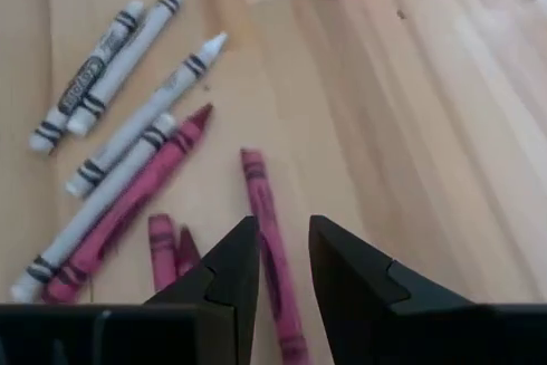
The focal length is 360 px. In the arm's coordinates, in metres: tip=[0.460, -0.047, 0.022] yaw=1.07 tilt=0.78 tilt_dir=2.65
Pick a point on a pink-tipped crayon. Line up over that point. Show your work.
Pink-tipped crayon: at (83, 263)
Going straight down, the gripper lands at: (284, 242)
Gap right in the image ~ -0.069 m
Gap up in the image ~ -0.008 m
Image right, in the arm's axes = (cos(yaw), sin(yaw)) = (cos(1.07), sin(1.07)) = (0.480, 0.877)
Image up, in the arm's axes = (-sin(yaw), cos(yaw)) = (-0.877, 0.480)
Move = gap right * image right + gap up * image up = -0.069 * (0.480, 0.877) + (-0.008) * (-0.877, 0.480) = (-0.026, -0.064) m
Goal = tip + move = (0.460, -0.047) + (-0.026, -0.064) = (0.434, -0.111) m
Distance to move = sqrt((-0.026)**2 + (-0.064)**2) = 0.069 m
Lined up before the move (within 0.02 m)? 0.069 >= 0.02, so no
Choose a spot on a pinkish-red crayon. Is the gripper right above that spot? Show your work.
Pinkish-red crayon: at (279, 280)
Going straight down, the gripper lands at: (284, 242)
Gap right in the image ~ -0.002 m
Gap up in the image ~ -0.013 m
Image right, in the arm's axes = (cos(yaw), sin(yaw)) = (cos(1.07), sin(1.07)) = (0.480, 0.877)
Image up, in the arm's axes = (-sin(yaw), cos(yaw)) = (-0.877, 0.480)
Move = gap right * image right + gap up * image up = -0.002 * (0.480, 0.877) + (-0.013) * (-0.877, 0.480) = (0.010, -0.008) m
Goal = tip + move = (0.460, -0.047) + (0.010, -0.008) = (0.470, -0.055) m
Distance to move = sqrt(0.010**2 + (-0.008)**2) = 0.013 m
Lined up (within 0.02 m)? 0.013 < 0.02, so yes
